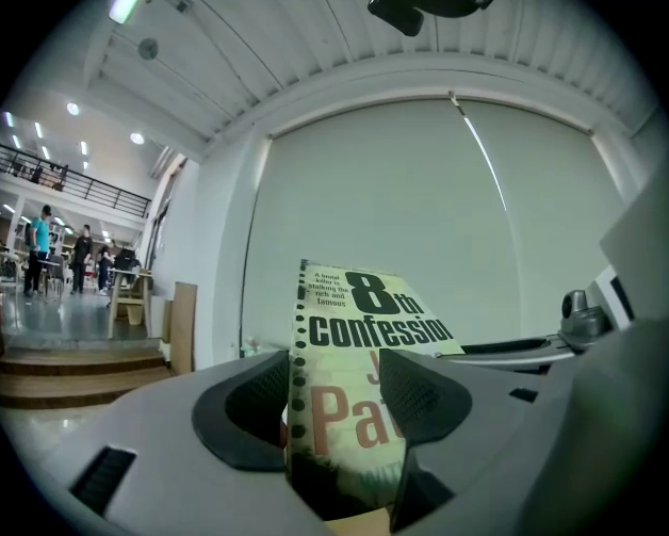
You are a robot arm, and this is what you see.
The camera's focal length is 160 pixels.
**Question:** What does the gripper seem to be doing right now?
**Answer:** It seems to be holding a paperback book between its two dark jaws.

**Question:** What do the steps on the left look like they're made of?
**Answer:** They look like they're made of wood.

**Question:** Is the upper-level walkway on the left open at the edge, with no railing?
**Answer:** No, a dark railing runs along its edge.

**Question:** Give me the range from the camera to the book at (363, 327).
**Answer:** The camera is 12.2 cm from the book at (363, 327).

